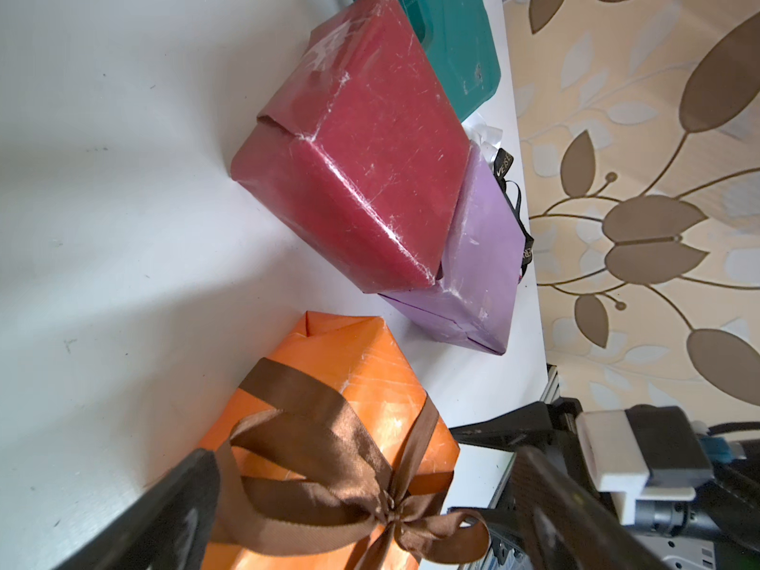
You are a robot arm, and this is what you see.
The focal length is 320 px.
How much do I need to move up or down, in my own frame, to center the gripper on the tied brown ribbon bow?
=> Down by 0.057 m.
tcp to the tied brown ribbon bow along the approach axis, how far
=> Approximately 0.018 m.
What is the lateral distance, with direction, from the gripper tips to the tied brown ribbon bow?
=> Left by 0.023 m.
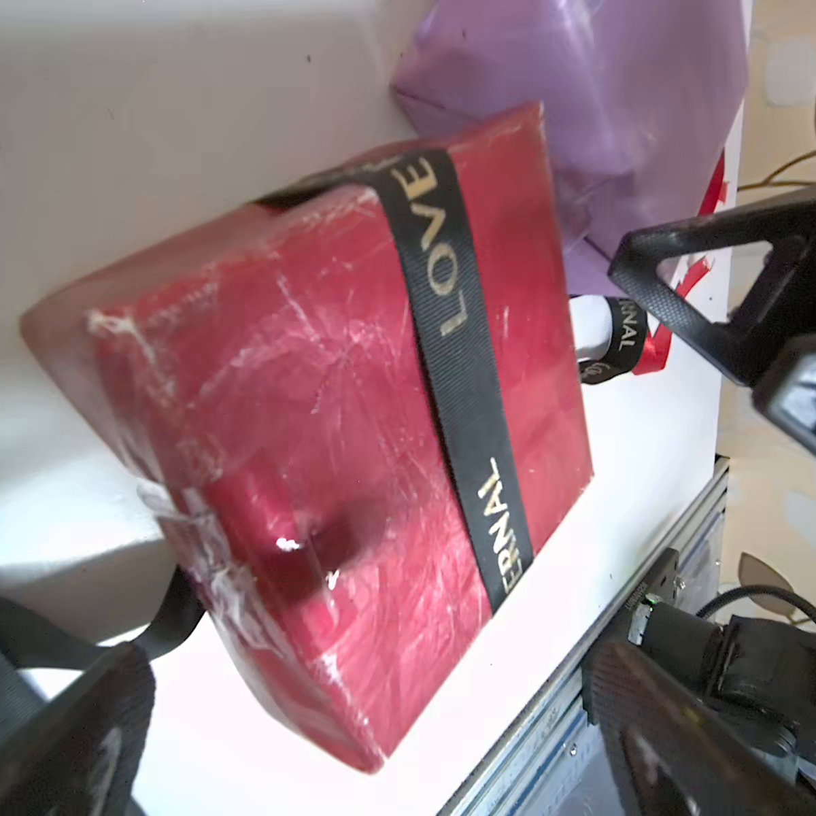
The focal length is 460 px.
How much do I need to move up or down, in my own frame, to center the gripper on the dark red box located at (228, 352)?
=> Up by 0.060 m.
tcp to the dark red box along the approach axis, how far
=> Approximately 0.013 m.
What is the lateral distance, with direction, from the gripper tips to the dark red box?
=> Left by 0.026 m.
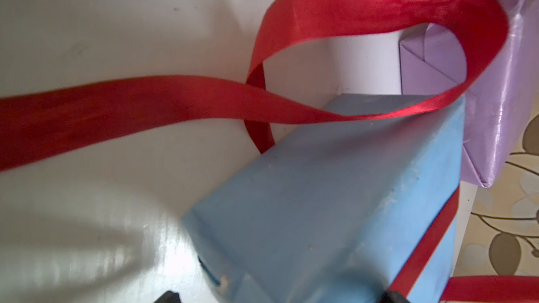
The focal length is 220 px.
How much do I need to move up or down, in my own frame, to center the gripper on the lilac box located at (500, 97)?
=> Up by 0.062 m.
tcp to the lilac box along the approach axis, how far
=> Approximately 0.109 m.
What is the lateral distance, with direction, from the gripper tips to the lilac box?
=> Right by 0.161 m.
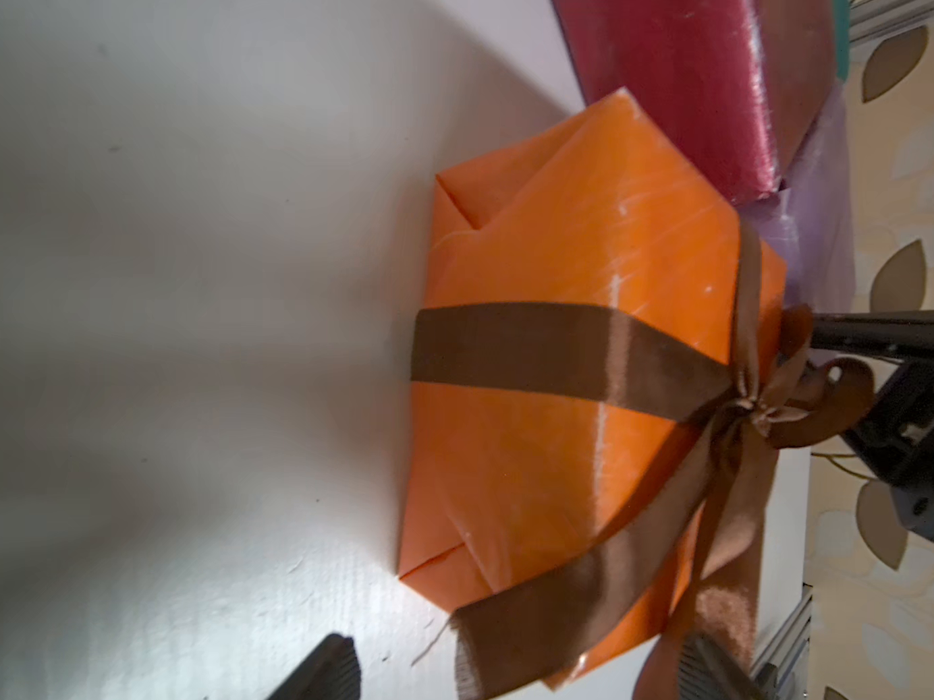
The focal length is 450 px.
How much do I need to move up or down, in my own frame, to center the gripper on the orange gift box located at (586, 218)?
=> Up by 0.076 m.
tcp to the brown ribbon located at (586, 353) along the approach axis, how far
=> Approximately 0.038 m.
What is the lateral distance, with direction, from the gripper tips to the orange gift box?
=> Right by 0.016 m.
